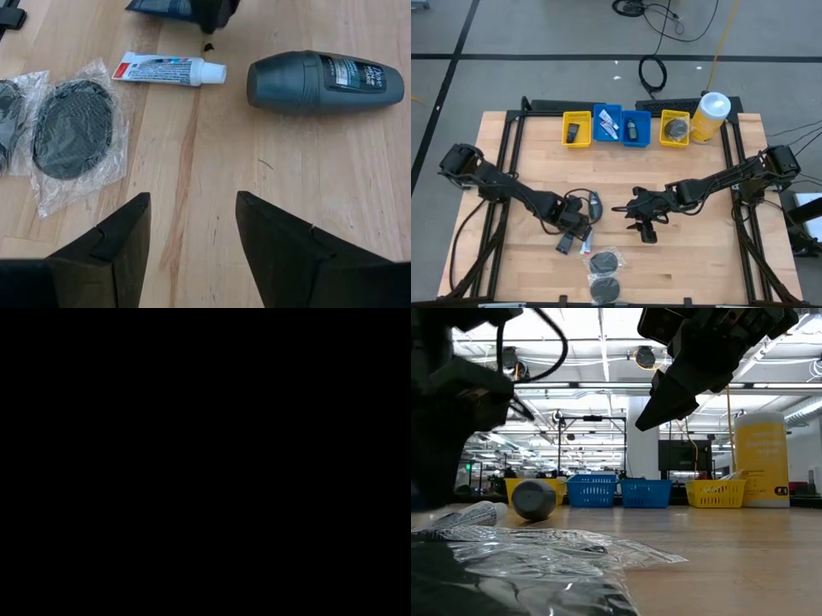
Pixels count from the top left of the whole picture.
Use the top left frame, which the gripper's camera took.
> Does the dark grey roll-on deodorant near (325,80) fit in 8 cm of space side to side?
yes
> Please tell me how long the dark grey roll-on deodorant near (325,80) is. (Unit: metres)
0.110 m
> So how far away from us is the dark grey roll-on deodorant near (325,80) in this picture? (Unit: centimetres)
18.8 cm
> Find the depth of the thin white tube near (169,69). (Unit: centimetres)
23.9 cm
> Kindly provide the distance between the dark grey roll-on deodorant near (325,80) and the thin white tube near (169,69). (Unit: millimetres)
120 mm
